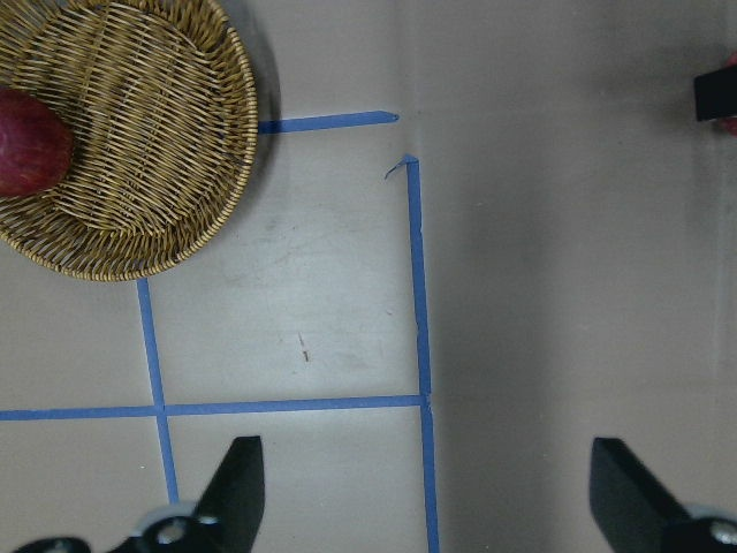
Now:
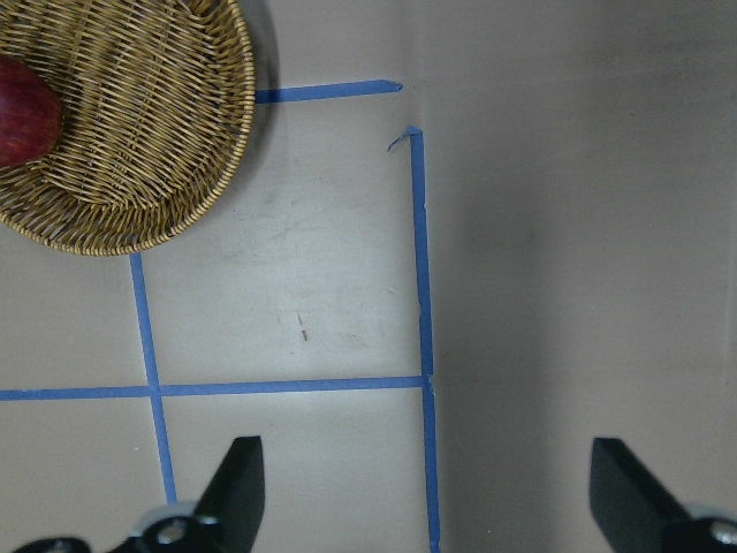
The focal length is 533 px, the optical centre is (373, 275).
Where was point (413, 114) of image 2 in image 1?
[410, 143]
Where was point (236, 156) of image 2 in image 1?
[240, 185]
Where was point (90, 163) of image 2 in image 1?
[99, 191]
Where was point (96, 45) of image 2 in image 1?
[105, 79]
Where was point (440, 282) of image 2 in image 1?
[437, 304]
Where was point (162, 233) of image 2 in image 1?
[169, 259]
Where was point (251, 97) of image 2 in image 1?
[254, 130]
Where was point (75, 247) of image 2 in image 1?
[85, 272]
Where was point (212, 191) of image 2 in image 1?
[216, 219]
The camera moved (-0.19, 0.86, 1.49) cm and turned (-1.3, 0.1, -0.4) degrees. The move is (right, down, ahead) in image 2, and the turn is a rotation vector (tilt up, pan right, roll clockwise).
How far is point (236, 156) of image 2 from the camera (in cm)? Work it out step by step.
Same point in image 1: (240, 185)
Lens distortion: small
With the camera's turn undone = (240, 185) rotated by (1.3, -0.1, 0.4) degrees = (239, 172)
Disparity in y = 172 - 156 = 16 px
Pixels from centre = 172 - 275 = -103 px
Depth = (focal length × move down - pixels from centre × move ahead) / disparity = (533 × 0.86 - (-103) × 1.49) / 16 = (458.38 - (-153.47)) / 16 = 611.85 / 16 = 38.2 cm
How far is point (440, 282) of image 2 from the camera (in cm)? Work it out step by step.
Same point in image 1: (437, 304)
Lens distortion: small
With the camera's turn undone = (437, 304) rotated by (1.3, -0.1, 0.4) degrees = (436, 292)
Disparity in y = 292 - 282 = 10 px
Pixels from centre = 292 - 275 = 17 px
Depth = (focal length × move down - pixels from centre × move ahead) / disparity = (533 × 0.86 - 17 × 1.49) / 10 = (458.38 - 25.33) / 10 = 433.05 / 10 = 43.3 cm
